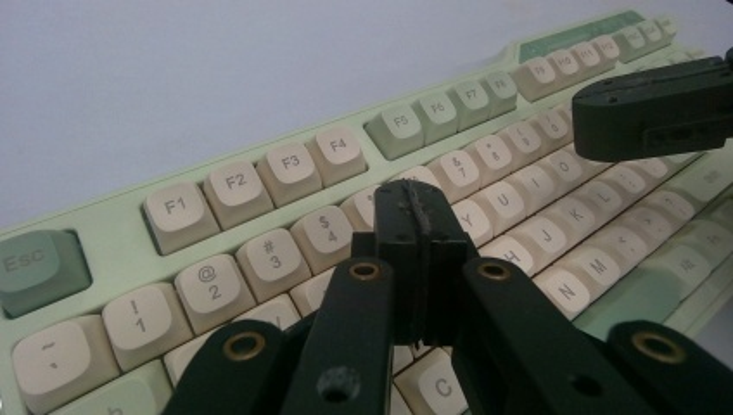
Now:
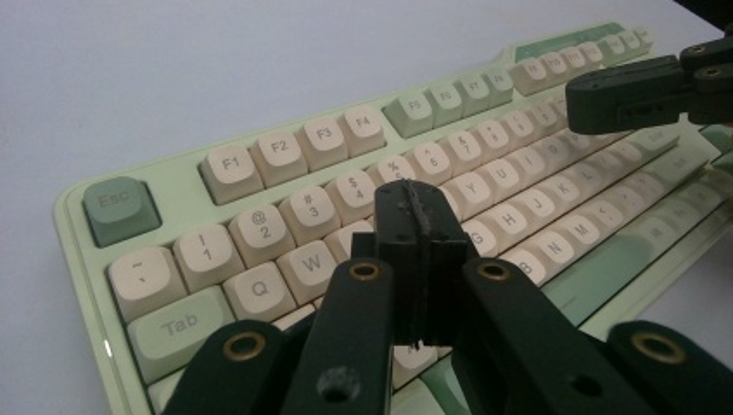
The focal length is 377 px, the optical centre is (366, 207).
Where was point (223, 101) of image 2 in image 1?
[189, 116]
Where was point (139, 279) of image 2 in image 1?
[49, 365]
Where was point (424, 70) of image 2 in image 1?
[417, 71]
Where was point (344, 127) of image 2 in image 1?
[316, 152]
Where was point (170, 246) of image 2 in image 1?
[99, 312]
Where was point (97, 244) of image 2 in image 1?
[8, 315]
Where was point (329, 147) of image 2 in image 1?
[297, 179]
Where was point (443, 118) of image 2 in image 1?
[435, 134]
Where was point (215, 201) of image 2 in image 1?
[159, 250]
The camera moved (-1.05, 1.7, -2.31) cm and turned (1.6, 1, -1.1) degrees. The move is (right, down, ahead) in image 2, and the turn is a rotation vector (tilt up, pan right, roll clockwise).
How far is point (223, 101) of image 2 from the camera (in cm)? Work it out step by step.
In image 1: (189, 116)
Lens distortion: small
With the camera's turn undone = (189, 116) rotated by (-1.6, -1, 1.1) degrees = (184, 123)
Disparity in x = 184 - 223 = -39 px
Pixels from centre = 184 - 366 = -182 px
Depth = (focal length * move right - pixels from centre * move ahead) / disparity = (377 * (-1.05) - (-182) * (-2.31)) / (-39) = (-395.85 - 420.42) / (-39) = -816.27 / (-39) = 20.9 cm
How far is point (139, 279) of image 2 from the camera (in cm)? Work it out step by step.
In image 1: (49, 365)
Lens distortion: small
With the camera's turn undone = (49, 365) rotated by (-1.6, -1, 1.1) degrees = (30, 374)
Disparity in x = 30 - 139 = -109 px
Pixels from centre = 30 - 366 = -336 px
Depth = (focal length * move right - pixels from centre * move ahead) / disparity = (377 * (-1.05) - (-336) * (-2.31)) / (-109) = (-395.85 - 776.16) / (-109) = -1172.01 / (-109) = 10.8 cm
